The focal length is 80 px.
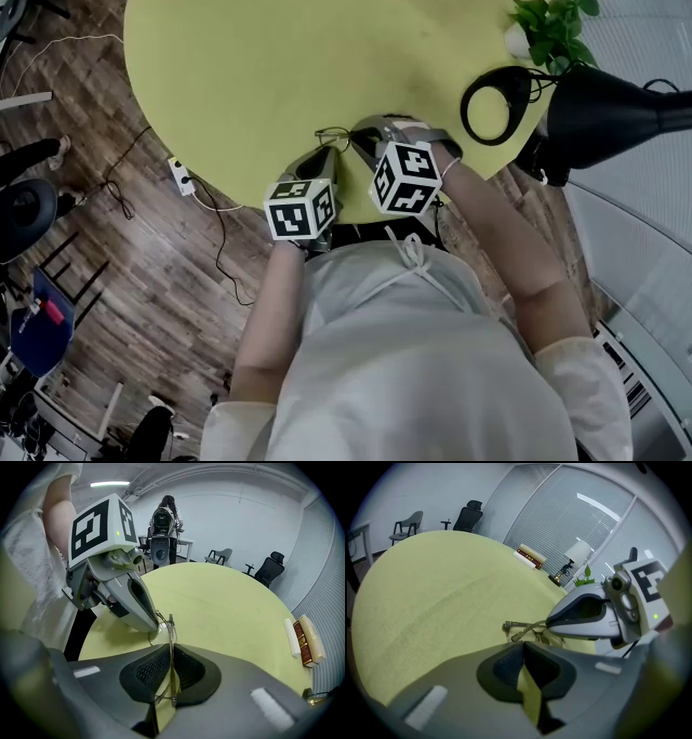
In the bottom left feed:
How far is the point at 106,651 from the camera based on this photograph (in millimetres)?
111

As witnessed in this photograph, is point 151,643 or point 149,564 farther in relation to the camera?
point 149,564

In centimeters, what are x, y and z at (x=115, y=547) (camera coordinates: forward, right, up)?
(6.2, -5.8, 5.5)

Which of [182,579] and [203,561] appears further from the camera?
[203,561]

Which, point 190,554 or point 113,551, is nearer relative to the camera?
point 113,551

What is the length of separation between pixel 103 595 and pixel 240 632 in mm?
276

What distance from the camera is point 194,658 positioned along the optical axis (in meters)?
0.065

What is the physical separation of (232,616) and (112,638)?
0.294 m

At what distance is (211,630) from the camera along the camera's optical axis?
16.2 cm

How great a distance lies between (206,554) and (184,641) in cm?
267.8

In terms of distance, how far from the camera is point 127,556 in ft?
0.307

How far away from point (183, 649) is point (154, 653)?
1.44 inches

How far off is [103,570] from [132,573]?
0.060 m

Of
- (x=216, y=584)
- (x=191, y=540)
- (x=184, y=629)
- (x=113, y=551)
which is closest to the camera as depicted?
(x=113, y=551)

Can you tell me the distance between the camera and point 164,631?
15.4cm

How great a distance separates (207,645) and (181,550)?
10.457 feet

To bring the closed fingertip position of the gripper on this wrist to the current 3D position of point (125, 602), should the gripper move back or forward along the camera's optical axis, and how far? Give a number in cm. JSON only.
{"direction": "back", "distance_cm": 2.0}

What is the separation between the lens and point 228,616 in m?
0.190

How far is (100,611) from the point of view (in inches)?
6.67

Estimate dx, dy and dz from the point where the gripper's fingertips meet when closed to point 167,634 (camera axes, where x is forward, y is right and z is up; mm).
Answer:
(43, -2, -8)

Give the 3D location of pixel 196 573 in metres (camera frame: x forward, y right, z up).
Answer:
(0.350, 0.105, 0.130)

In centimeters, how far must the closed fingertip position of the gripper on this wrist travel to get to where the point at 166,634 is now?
4.4

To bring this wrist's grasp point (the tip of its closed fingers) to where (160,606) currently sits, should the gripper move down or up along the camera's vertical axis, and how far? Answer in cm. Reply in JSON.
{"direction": "up", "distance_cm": 4.2}

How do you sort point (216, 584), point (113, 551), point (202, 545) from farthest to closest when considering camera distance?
point (202, 545)
point (216, 584)
point (113, 551)

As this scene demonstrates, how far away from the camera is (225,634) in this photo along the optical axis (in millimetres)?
155

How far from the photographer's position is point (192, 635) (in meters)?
0.153

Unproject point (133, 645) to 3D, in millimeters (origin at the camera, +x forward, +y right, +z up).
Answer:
(129, -71, -78)
